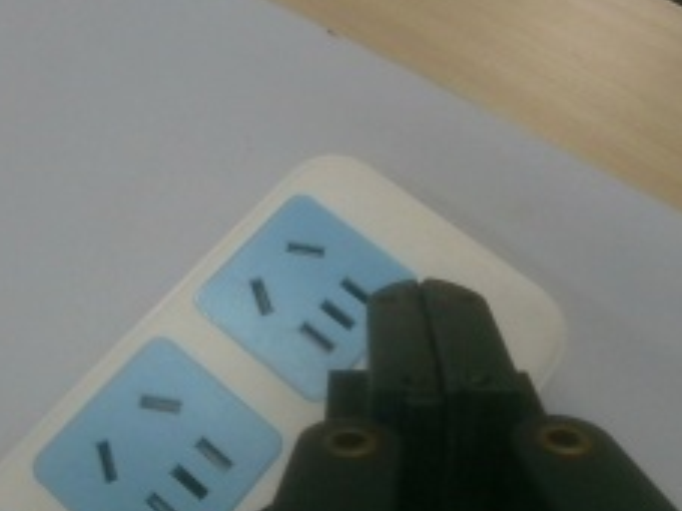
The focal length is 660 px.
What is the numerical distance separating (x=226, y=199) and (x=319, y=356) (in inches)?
2.60

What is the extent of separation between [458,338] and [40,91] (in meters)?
0.155

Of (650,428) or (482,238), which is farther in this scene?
(482,238)

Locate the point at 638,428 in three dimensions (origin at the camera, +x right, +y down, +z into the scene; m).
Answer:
(0.072, 0.042, 0.154)

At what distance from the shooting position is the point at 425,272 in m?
0.137

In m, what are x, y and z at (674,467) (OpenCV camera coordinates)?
(0.080, 0.051, 0.150)

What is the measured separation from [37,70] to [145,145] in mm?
42

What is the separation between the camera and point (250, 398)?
0.125 m

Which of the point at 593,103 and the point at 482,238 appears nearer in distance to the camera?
the point at 482,238

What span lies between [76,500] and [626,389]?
0.413 feet

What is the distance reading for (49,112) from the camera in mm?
189

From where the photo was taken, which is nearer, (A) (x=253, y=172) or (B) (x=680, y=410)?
(B) (x=680, y=410)

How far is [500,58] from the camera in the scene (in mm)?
231

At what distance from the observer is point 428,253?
5.47 inches

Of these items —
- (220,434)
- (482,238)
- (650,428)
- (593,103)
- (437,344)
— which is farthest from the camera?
(593,103)

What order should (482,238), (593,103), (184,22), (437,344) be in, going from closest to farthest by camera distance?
(437,344)
(482,238)
(184,22)
(593,103)

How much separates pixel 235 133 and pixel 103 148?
0.036 meters

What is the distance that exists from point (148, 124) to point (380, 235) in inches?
3.34

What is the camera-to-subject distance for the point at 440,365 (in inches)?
3.36

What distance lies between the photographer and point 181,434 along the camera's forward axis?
0.121 meters

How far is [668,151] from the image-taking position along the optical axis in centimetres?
21.6

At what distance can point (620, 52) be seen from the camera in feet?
0.766

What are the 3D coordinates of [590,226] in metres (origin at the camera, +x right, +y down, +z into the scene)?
(0.068, -0.008, 0.177)
